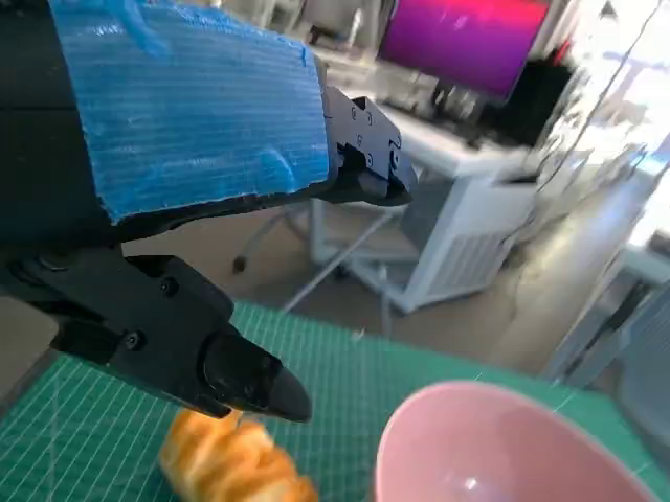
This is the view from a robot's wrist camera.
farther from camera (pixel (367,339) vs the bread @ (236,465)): Pixel (367,339).
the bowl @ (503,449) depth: 30.6 cm.
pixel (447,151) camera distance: 121.6 cm.
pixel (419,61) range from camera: 154.1 cm.
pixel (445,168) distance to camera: 121.7 cm.
